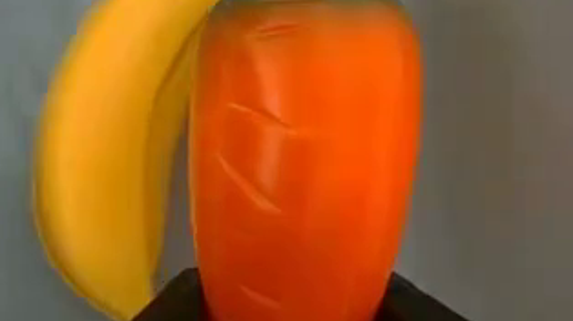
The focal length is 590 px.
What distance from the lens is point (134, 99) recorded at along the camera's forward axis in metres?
0.143

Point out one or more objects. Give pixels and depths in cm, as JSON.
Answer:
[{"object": "banana", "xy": [104, 154], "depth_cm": 14.1}, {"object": "orange carrot", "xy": [305, 170], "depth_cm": 8.1}]

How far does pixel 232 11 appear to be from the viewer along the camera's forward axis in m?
0.083

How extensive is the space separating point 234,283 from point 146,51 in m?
0.079

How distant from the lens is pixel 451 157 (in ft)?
0.652

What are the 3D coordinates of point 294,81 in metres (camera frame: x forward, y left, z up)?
(0.080, -0.001, 0.011)

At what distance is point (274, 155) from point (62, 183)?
0.077m

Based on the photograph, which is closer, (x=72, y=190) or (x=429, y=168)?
(x=72, y=190)

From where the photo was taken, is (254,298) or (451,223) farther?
(451,223)

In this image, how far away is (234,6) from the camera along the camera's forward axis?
0.274 ft

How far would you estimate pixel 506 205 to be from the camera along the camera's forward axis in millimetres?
201

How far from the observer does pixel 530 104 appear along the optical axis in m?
0.208

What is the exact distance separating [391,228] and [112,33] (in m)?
0.091

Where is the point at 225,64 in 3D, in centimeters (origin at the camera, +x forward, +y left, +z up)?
(8.2, 0.9, 1.3)

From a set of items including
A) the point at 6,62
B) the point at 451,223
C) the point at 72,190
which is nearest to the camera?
the point at 72,190

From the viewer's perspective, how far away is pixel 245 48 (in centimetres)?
8.1

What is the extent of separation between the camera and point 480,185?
0.200m

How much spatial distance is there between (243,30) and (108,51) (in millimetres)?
72
